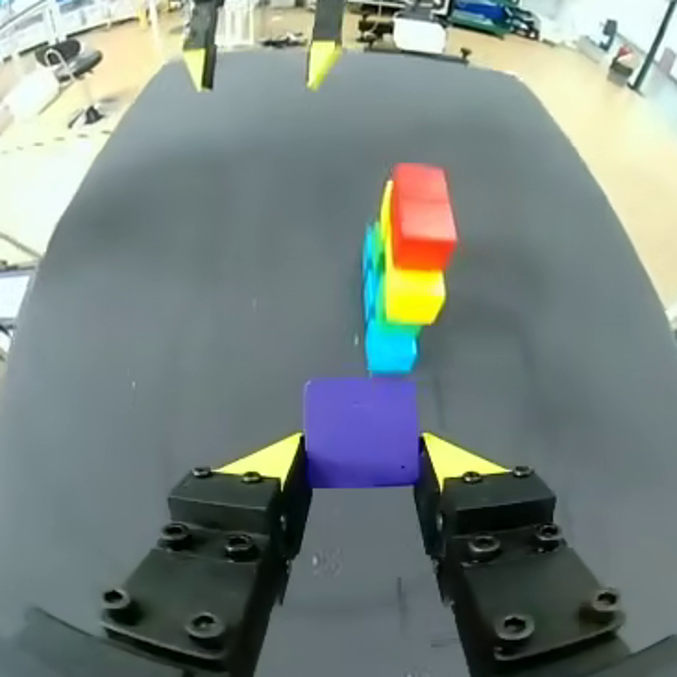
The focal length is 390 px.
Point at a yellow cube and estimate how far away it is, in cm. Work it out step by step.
Position in the image: (415, 293)
Edge pixels: (383, 283), (443, 283)
Span in the image = 443 - 383 = 60 px
True span ≈ 3.4 cm
Distance = focal length · true span / span in the image = 390 · 3.4 / 60 = 22.1 cm
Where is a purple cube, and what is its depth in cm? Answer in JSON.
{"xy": [361, 431], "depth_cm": 9.5}
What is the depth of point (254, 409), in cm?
25.7
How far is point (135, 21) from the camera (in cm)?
285.3
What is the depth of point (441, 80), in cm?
57.6
